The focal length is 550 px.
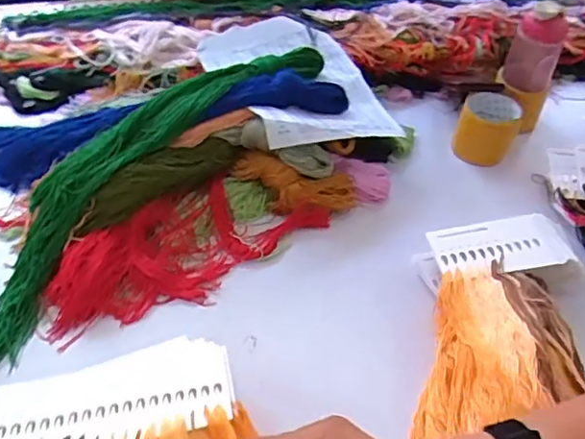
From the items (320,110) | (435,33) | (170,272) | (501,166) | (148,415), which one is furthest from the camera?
(435,33)

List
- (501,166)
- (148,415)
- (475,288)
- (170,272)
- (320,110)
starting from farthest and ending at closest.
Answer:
1. (501,166)
2. (320,110)
3. (170,272)
4. (475,288)
5. (148,415)

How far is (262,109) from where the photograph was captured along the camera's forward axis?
0.692 meters

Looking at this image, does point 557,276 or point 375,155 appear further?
point 375,155

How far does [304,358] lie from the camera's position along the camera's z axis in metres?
0.616

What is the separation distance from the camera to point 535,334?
0.532 meters

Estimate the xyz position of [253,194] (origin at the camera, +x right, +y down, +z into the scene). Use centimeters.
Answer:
(-5.0, -3.4, 73.4)

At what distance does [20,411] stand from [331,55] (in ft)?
2.062

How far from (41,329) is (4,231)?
0.518ft

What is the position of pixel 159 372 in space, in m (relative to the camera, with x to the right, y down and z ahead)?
(-0.121, 0.140, 0.527)

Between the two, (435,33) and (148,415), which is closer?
(148,415)

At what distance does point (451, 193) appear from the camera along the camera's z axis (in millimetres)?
776

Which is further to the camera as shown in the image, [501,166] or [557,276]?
[501,166]

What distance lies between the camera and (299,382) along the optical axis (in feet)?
1.999

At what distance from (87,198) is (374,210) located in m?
0.354

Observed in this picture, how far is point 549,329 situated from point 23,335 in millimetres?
540

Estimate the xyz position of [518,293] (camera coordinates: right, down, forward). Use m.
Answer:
(0.234, 0.076, 0.563)

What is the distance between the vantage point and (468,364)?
21.56 inches

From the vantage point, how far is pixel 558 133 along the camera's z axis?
872 millimetres

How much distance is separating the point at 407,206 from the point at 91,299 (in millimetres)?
405

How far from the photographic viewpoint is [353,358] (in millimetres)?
615

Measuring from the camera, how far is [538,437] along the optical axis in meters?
0.323

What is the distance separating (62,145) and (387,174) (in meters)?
0.434
